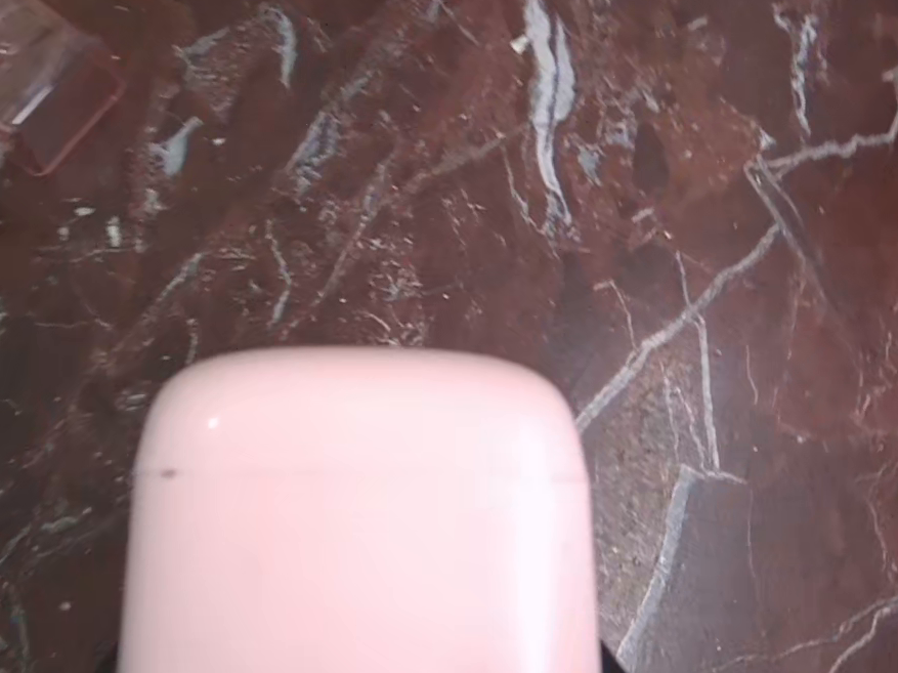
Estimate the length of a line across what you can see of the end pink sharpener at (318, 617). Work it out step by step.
True span ≈ 5.2 cm
Endpoints: (124, 617), (596, 617)
Span in pixels = 596 - 124 = 472 px
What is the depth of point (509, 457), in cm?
7.6
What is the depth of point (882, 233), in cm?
27.5
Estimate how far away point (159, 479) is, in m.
0.077
